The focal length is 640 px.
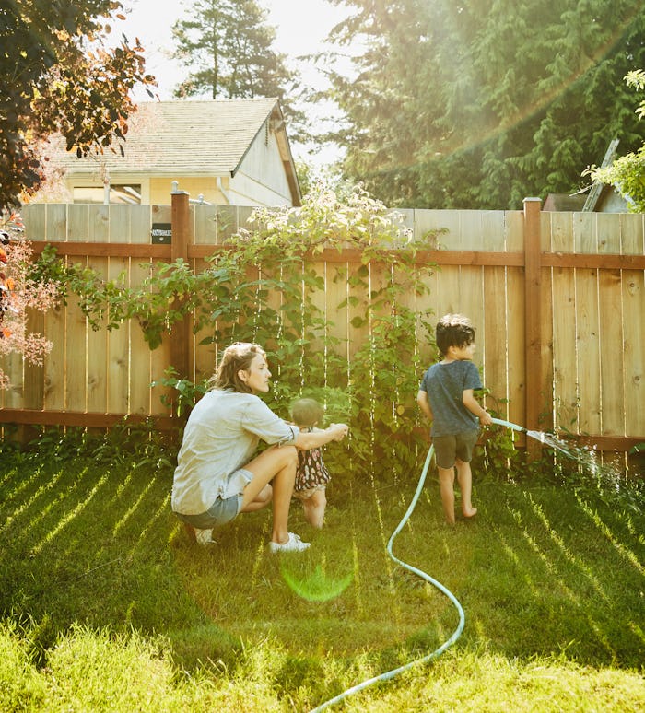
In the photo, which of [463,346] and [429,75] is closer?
[463,346]

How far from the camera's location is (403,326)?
15.3 feet

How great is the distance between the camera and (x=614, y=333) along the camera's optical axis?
4.98m

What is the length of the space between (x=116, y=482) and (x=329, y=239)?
2314 millimetres

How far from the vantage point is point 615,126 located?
15.2 m

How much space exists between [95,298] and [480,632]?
12.3ft

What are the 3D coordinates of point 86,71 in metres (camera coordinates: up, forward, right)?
(1.65, 3.73, -1.37)

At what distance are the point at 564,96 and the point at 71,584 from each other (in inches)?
654

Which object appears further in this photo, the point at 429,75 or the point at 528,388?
the point at 429,75

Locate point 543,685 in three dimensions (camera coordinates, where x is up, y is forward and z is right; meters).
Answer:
(-1.10, 2.15, 0.74)

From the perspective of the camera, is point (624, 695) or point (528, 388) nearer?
point (624, 695)

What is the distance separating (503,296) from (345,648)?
3311mm

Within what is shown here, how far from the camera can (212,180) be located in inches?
600

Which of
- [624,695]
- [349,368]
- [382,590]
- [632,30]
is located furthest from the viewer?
[632,30]

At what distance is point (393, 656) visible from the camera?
2.32m

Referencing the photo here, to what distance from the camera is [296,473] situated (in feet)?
11.8

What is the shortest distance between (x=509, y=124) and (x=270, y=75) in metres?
15.7

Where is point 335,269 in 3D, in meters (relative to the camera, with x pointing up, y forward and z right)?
(0.67, 4.96, 0.10)

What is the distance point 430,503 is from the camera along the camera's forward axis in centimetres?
425

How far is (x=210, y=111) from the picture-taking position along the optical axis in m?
18.0

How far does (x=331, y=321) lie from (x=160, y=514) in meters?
1.84

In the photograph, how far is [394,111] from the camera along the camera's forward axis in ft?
65.7

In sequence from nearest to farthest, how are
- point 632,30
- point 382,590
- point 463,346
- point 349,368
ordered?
point 382,590 → point 463,346 → point 349,368 → point 632,30
